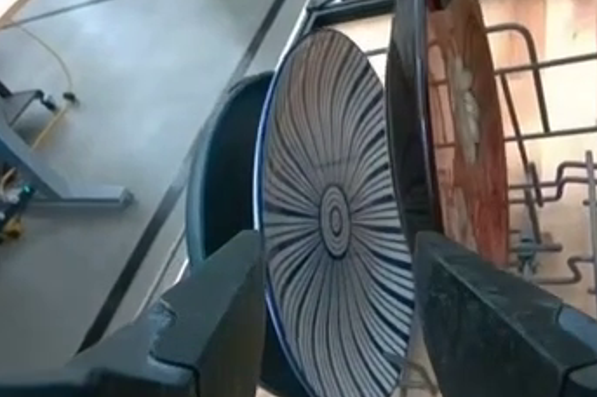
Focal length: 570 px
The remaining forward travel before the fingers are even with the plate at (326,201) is 0.194 m.
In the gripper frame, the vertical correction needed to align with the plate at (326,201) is 0.077 m down.
